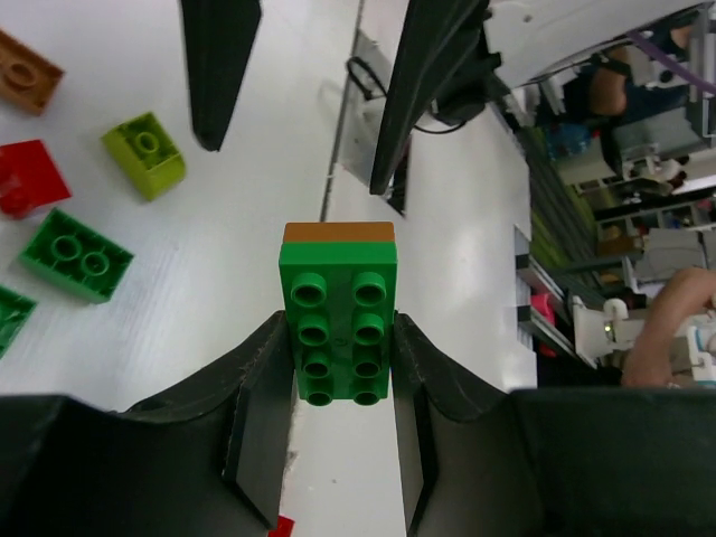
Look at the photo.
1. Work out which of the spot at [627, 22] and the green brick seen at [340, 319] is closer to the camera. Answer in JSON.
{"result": "green brick seen at [340, 319]"}
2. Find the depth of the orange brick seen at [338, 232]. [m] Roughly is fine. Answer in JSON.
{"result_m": 0.13}
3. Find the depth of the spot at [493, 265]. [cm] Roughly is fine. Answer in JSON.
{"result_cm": 75}
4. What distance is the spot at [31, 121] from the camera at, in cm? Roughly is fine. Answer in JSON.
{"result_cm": 25}
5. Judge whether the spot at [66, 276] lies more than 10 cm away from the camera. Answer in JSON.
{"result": true}
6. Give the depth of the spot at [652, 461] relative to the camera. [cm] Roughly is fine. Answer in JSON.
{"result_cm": 3}
